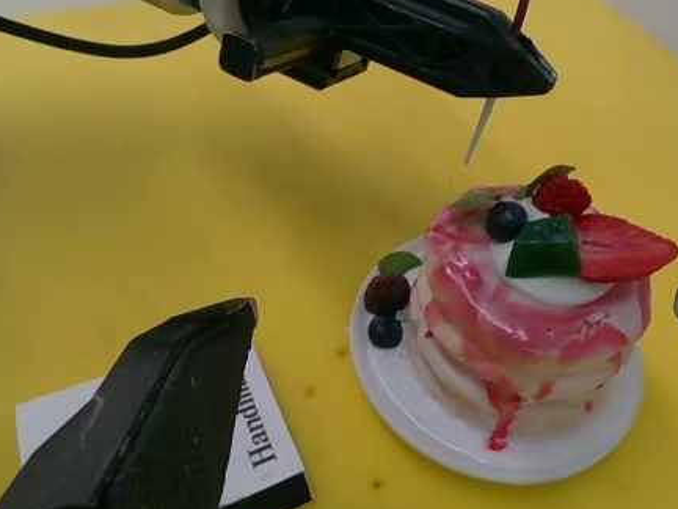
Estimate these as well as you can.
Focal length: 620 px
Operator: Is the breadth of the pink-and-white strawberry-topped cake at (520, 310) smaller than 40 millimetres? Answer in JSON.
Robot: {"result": false}
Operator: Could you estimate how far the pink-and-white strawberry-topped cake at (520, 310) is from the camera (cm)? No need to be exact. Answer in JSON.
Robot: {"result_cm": 20}
